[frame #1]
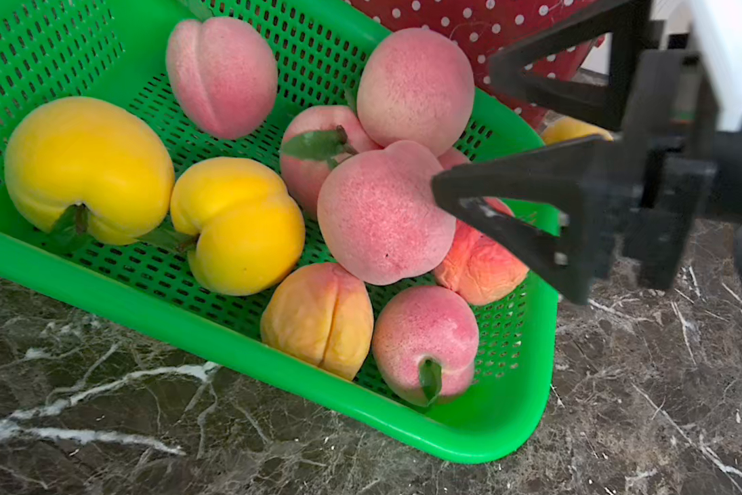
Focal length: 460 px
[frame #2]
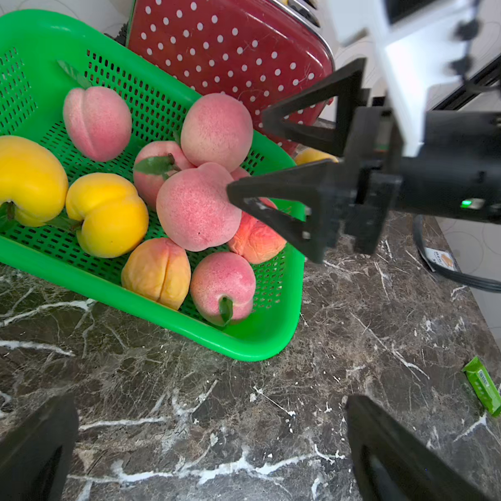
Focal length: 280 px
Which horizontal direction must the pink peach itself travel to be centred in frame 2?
right

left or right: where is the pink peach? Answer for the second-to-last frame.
left

